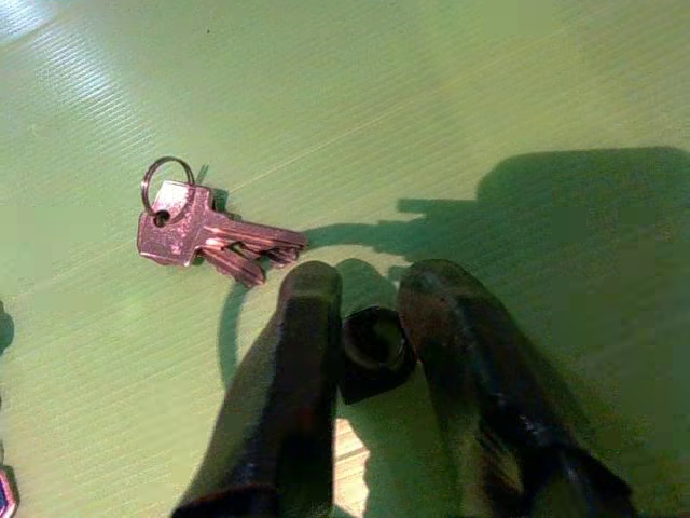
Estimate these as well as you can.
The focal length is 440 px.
estimated 3D distance, the spot at (155,56) to the spot at (284,142) ... 0.066 meters
the spot at (55,169) camera range ... 0.161 meters
greater camera distance (the spot at (242,403), the spot at (284,142)) ... the spot at (284,142)
the spot at (470,43) depth estimate ... 0.130 meters
distance camera to the spot at (258,163) ... 0.142 meters
estimated depth of the spot at (97,190) ... 0.155 meters
the spot at (155,56) range from camera ... 0.161 meters
